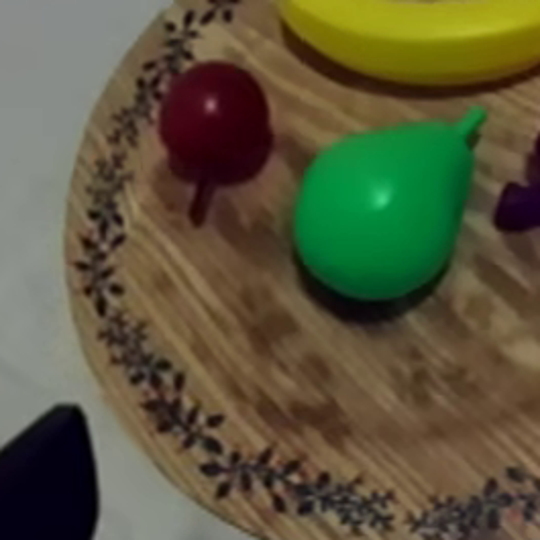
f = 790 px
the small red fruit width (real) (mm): 49
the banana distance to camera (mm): 333
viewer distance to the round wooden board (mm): 321
